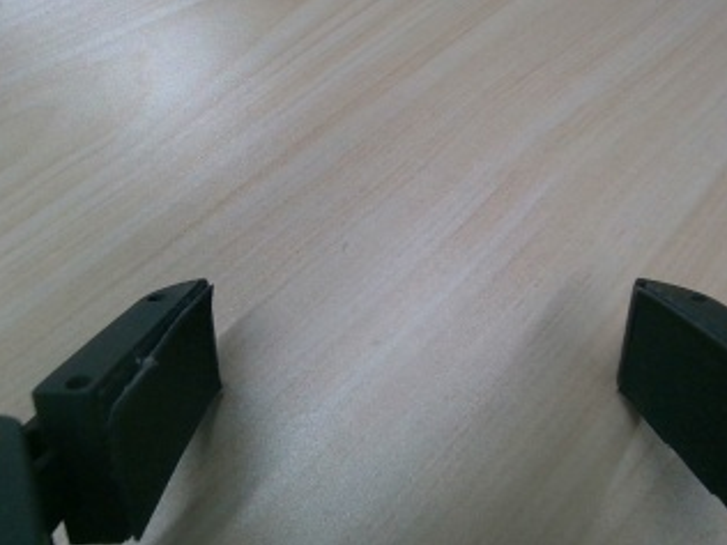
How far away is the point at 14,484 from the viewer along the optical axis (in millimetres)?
51

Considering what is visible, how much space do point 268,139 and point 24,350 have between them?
0.257 feet

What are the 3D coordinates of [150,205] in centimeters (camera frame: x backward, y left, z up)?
(-12.9, 5.5, 1.7)

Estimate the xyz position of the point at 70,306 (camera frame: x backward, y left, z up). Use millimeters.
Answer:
(-116, 68, -8)

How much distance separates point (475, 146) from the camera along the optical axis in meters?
0.14

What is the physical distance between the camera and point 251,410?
0.346 ft

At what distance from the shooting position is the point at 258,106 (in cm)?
14.4

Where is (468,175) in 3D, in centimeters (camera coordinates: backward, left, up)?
(-13.3, -2.8, 2.6)

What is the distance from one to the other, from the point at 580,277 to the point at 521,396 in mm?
34

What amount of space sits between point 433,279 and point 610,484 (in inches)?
2.23

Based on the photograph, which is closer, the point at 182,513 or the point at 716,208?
the point at 182,513

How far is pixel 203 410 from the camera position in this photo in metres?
0.10

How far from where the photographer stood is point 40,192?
0.13 metres

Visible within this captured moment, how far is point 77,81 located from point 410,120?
0.10 m

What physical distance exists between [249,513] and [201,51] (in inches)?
5.21

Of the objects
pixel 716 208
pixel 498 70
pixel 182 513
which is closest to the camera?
pixel 182 513

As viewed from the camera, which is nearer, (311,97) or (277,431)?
(277,431)

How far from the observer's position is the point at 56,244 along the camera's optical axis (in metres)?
0.12

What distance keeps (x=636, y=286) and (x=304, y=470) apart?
0.07 metres

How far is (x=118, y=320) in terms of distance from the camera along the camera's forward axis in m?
0.07

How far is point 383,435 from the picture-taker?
10.3cm

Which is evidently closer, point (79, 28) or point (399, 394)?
point (399, 394)

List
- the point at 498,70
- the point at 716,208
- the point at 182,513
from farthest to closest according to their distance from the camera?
the point at 498,70, the point at 716,208, the point at 182,513
